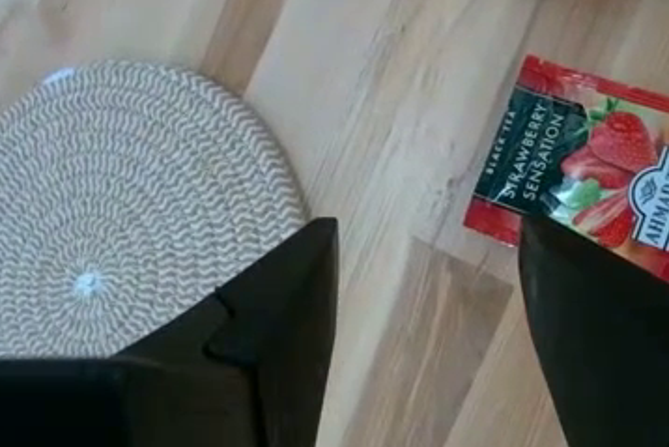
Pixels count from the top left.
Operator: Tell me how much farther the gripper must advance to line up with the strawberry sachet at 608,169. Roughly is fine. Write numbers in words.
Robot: Ninety-one millimetres.
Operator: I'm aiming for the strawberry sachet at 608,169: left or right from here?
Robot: Right.
